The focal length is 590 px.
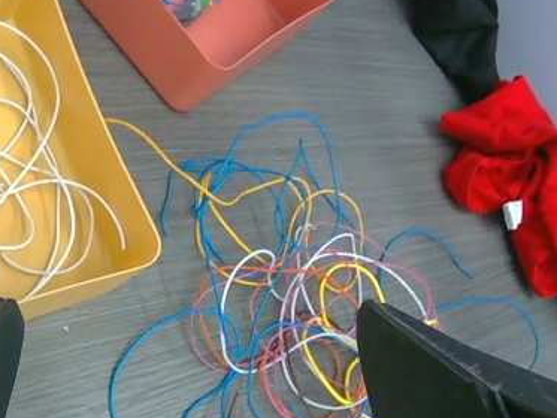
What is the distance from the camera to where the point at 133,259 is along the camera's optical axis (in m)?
0.322

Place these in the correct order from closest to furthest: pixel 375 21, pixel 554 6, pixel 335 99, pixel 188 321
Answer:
pixel 188 321
pixel 335 99
pixel 375 21
pixel 554 6

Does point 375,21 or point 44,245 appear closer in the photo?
point 44,245

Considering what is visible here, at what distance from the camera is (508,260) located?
0.630 metres

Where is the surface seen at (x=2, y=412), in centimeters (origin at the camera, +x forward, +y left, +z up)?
(12.5, 6.3, -4.7)

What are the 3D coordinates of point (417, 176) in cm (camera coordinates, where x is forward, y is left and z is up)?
(58.9, -13.2, 3.0)

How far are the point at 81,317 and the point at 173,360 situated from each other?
0.209 feet

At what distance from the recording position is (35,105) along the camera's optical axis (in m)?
0.354

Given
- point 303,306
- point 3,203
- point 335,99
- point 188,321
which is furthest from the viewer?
point 335,99

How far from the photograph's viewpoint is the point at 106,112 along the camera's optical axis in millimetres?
391

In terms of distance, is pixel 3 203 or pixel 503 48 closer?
pixel 3 203

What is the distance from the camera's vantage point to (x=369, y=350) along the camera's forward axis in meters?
0.142

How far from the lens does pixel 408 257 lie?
530 millimetres

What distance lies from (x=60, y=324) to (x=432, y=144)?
43.8cm

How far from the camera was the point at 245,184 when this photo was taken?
0.444m

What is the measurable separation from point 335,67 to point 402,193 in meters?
0.134

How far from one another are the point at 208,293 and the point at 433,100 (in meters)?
0.391

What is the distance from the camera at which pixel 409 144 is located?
1.976 ft

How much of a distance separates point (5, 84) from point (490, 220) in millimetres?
491

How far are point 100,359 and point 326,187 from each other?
0.250 meters

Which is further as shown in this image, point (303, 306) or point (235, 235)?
point (303, 306)

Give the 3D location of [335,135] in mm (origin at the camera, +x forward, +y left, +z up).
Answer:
(535, -49, 65)

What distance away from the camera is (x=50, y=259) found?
0.321 m
